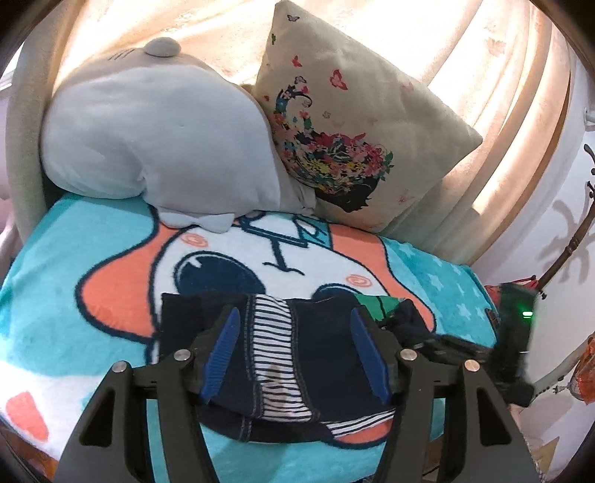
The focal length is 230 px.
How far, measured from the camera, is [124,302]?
0.165 m

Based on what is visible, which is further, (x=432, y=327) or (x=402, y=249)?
(x=402, y=249)

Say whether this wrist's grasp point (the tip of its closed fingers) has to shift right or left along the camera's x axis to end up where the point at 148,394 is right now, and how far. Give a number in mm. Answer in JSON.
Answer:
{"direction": "left", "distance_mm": 55}

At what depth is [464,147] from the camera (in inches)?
10.47

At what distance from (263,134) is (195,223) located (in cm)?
14.3

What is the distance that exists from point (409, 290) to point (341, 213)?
0.192 meters

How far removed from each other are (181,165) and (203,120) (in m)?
0.055

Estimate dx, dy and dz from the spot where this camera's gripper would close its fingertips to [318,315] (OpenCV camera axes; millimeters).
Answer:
(26, 37, 107)

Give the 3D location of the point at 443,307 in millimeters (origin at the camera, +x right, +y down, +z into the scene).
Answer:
(310, 123, 395)

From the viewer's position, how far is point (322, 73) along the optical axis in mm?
204

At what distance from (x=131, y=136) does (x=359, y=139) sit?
27.5cm

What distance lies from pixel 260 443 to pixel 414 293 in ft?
1.188

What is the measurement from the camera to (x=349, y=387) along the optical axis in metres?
0.184

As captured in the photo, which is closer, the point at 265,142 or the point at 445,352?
the point at 445,352

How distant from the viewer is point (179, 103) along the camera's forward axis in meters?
0.185

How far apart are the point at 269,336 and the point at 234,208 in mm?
181

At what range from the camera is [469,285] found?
0.566 meters

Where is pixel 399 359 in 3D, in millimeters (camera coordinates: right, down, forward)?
(39, 41, 70)

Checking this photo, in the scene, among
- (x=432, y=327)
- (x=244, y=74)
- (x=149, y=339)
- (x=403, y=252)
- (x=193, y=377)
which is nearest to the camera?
(x=193, y=377)

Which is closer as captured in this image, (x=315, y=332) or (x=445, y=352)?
(x=445, y=352)

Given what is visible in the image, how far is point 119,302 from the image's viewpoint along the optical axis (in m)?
0.161

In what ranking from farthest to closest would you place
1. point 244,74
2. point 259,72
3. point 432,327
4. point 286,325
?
point 432,327
point 244,74
point 259,72
point 286,325

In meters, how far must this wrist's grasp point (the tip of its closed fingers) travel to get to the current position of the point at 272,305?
0.085

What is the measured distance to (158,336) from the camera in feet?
0.534

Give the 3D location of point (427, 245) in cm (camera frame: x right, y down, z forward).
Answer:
(38.1, -0.9, 57.7)

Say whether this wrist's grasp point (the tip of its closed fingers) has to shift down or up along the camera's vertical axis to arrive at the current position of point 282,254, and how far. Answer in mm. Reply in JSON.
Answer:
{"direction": "up", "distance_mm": 27}

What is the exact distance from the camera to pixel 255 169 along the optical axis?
0.275 meters
